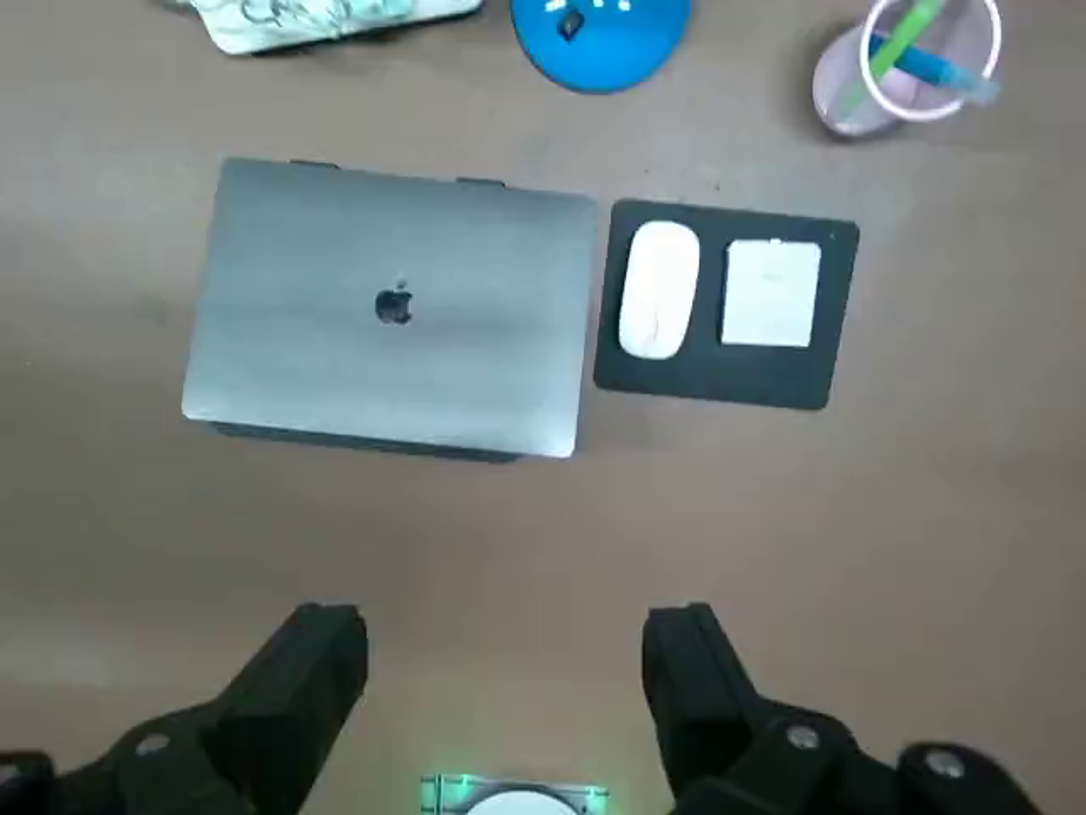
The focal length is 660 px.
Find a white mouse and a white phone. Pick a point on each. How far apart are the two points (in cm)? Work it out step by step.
White mouse: pixel (660, 291), depth ≈ 53.9 cm
White phone: pixel (771, 291), depth ≈ 55.4 cm
Difference in the image plane ≈ 9.6 cm
Depth difference = 55.4 - 53.9 = 1.5 cm
Straight-line distance = √(difference in the image plane² + depth difference²) = √(9.6² + 1.5²) = 9.7 cm
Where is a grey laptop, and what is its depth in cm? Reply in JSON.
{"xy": [391, 306], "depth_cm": 51.4}
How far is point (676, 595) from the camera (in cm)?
63.2
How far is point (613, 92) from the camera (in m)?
0.525
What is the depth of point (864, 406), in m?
0.582
